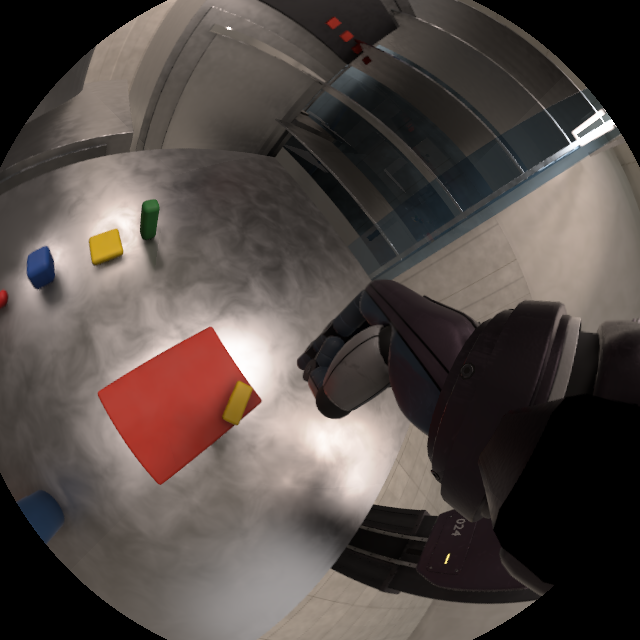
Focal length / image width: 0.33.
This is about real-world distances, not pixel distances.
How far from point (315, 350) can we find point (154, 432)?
18.0 centimetres

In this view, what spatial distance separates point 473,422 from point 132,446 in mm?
246

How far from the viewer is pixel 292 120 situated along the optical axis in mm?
1261

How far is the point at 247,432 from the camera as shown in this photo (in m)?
0.259

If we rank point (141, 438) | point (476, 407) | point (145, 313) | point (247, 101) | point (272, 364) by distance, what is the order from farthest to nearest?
point (247, 101) → point (272, 364) → point (145, 313) → point (141, 438) → point (476, 407)

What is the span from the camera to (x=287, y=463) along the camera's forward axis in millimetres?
272

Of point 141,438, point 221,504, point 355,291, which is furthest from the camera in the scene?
point 355,291

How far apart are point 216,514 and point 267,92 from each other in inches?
78.12

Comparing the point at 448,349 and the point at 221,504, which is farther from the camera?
the point at 221,504

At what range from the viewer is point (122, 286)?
0.695 feet

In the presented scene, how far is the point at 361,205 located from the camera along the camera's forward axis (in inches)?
46.63

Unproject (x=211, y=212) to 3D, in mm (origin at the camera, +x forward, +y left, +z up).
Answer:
(368, 227, 225)

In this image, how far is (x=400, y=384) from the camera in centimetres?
6.3

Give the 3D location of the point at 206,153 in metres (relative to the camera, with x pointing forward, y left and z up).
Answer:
(0.424, 0.330, 0.484)

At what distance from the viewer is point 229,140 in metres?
1.130

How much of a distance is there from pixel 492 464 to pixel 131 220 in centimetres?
46.2

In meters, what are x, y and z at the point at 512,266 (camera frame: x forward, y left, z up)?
(1.488, -1.944, 0.540)

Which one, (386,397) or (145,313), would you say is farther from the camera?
(386,397)

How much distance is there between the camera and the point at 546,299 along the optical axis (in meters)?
1.339

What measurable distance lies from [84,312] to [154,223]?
0.171 meters

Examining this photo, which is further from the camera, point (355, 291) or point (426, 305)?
point (355, 291)

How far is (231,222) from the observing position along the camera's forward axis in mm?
393

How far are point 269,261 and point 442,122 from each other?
6.417 feet
